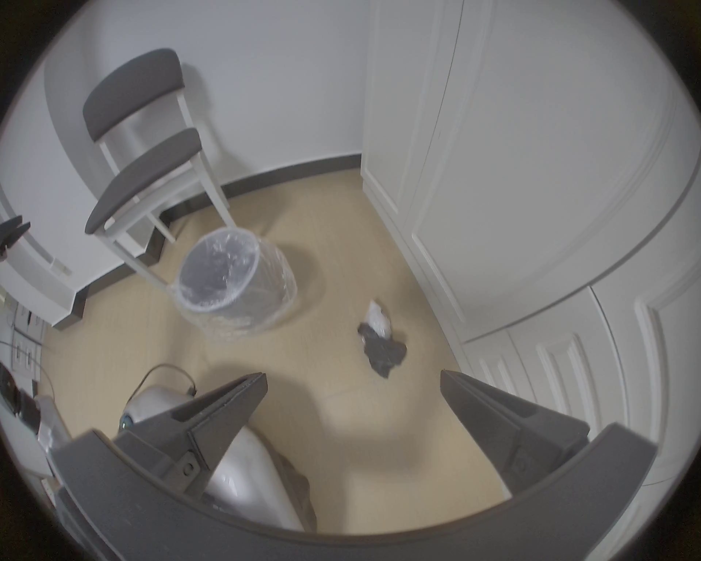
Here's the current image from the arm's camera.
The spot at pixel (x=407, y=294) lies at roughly 62.7 cm from the camera.
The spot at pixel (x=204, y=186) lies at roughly 39.2 cm from the camera.
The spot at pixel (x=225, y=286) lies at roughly 46.4 cm from the camera.
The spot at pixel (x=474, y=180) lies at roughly 28.2 cm from the camera.
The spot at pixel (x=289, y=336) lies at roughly 54.8 cm from the camera.
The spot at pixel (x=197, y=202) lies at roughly 78.0 cm from the camera.
